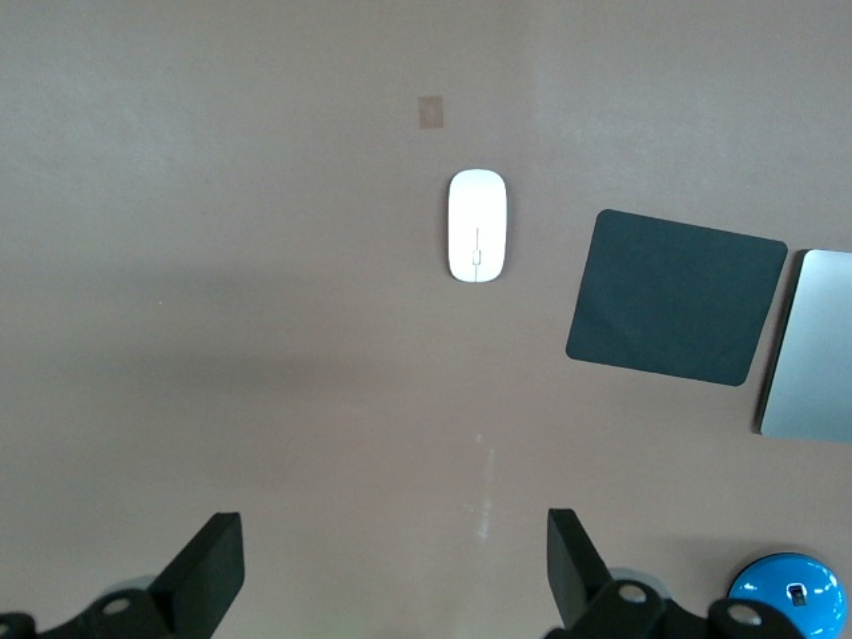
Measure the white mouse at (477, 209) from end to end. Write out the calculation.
Actual span ≈ 11.2 cm
Edges: (477, 169), (477, 281)
Span in the image = 281 - 169 = 112 px
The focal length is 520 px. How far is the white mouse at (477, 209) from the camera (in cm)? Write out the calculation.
Depth = focal length · actual span / span in the image = 520 · 11.2 / 112 = 52.0 cm
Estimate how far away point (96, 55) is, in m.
0.491
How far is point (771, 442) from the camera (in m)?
0.589
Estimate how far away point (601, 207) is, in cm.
52.8
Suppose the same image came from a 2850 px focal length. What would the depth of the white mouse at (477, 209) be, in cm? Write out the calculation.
Depth = focal length · actual span / span in the image = 2850 · 11.2 / 112 = 285.0 cm
